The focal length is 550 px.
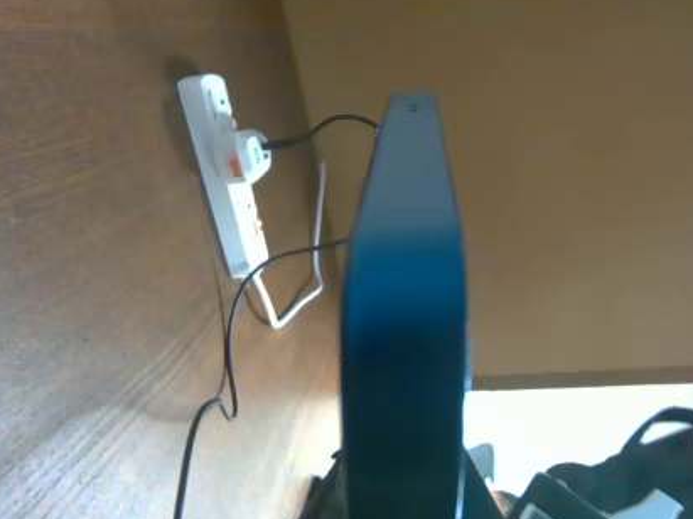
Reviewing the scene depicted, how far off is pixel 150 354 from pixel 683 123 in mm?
795

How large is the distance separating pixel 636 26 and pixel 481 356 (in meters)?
0.604

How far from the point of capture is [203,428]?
1.674 feet

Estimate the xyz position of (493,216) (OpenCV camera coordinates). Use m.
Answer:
(0.247, -0.072, 0.897)

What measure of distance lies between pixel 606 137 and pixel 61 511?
2.672ft

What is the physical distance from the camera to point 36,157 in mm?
365

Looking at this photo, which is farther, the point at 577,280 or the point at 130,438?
the point at 577,280

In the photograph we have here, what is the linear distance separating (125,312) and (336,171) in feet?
1.902

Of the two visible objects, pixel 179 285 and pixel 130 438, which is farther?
pixel 179 285

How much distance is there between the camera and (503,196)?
88.2 centimetres

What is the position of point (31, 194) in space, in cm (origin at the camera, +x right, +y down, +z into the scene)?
(-18.9, -3.9, 35.7)

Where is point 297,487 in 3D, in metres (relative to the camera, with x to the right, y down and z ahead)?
(-0.060, 0.291, 0.707)

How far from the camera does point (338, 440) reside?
0.883 meters

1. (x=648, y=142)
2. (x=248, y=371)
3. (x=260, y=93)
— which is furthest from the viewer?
(x=648, y=142)

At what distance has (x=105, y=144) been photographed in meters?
0.429

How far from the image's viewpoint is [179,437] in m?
0.475

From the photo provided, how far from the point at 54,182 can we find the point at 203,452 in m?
0.262

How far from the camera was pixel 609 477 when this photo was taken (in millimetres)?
275

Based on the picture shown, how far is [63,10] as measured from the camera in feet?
1.327

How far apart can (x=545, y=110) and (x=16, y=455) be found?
77.6 cm

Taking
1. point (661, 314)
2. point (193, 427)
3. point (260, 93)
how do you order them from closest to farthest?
point (193, 427) → point (260, 93) → point (661, 314)

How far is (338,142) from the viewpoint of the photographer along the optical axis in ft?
3.078

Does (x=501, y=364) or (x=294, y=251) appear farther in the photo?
(x=501, y=364)
